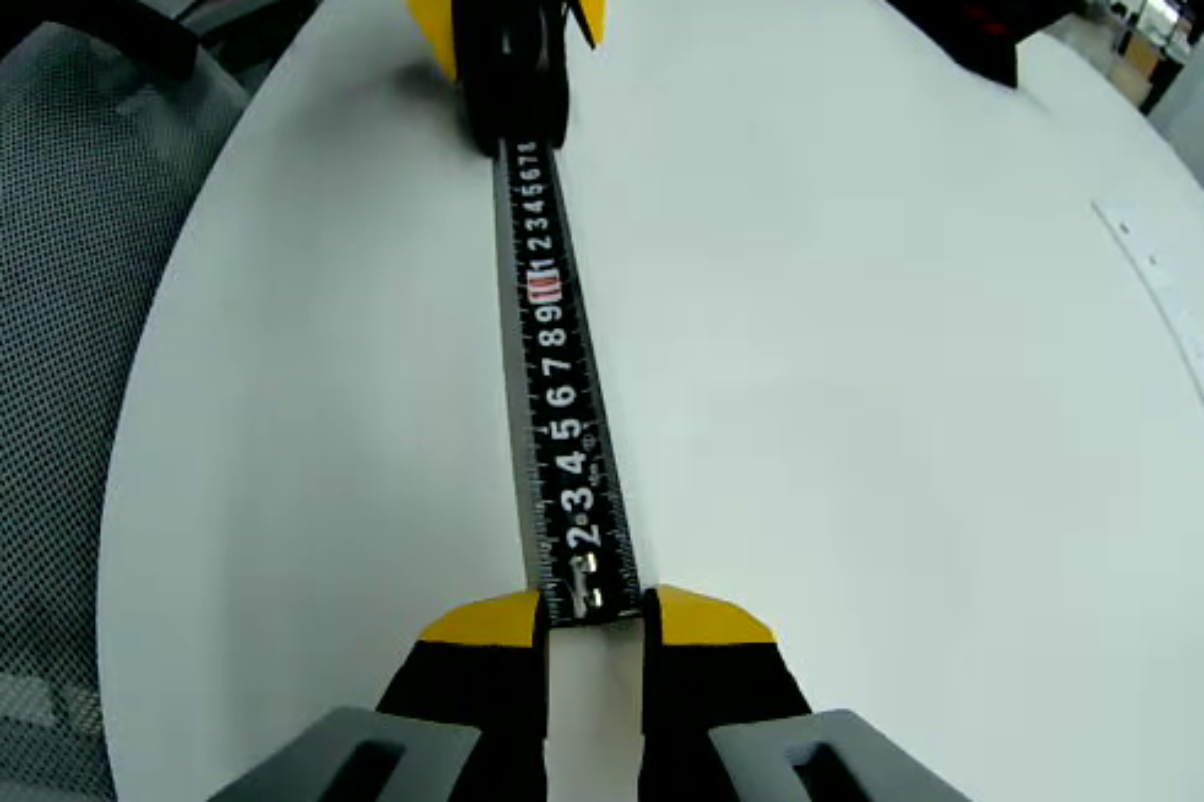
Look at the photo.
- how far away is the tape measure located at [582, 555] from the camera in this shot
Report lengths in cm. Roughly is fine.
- I'd say 12 cm.
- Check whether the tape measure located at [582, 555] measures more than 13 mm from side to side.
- yes
